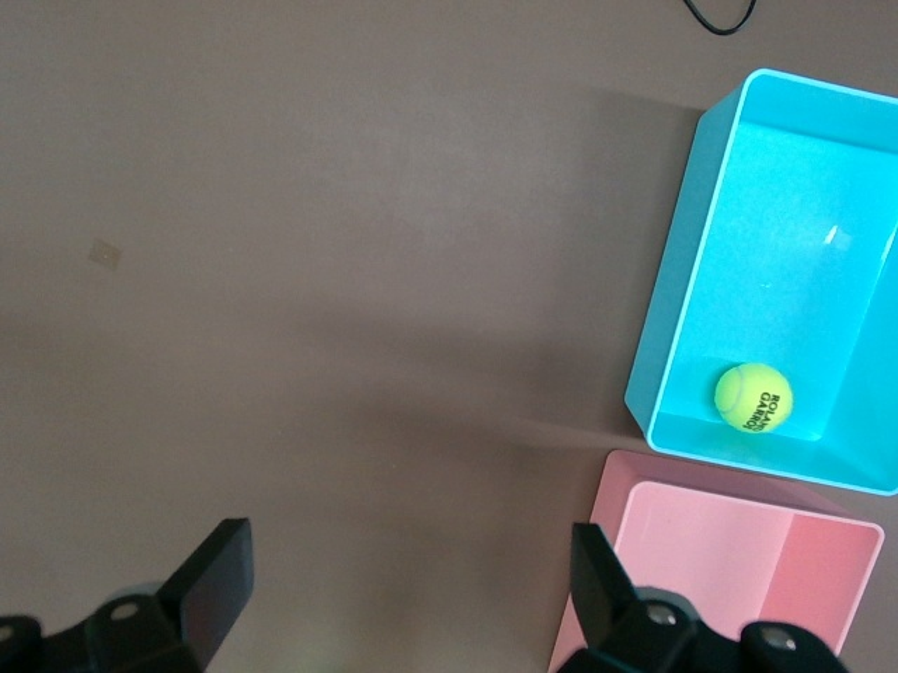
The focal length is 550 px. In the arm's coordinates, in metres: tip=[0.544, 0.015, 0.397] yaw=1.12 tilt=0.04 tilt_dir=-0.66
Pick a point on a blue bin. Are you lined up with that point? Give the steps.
Blue bin: pixel (675, 323)
Where the gripper would land: (441, 335)
Gap right in the picture ≈ 0.201 m
Gap up in the picture ≈ 0.023 m
Picture right, in the arm's axes = (cos(yaw), sin(yaw)) = (cos(1.12), sin(1.12)) = (0.436, 0.900)
Picture up, in the arm's axes = (-sin(yaw), cos(yaw)) = (-0.900, 0.436)
Move = gap right × picture right + gap up × picture up = 0.201 × (0.436, 0.900) + 0.023 × (-0.900, 0.436) = (0.067, 0.191) m
Target = tip + move = (0.544, 0.015) + (0.067, 0.191) = (0.611, 0.206) m
Distance to move = √(0.067² + 0.191²) = 0.202 m
Lined up (within 0.02 m)? 0.202 ≥ 0.02, so no
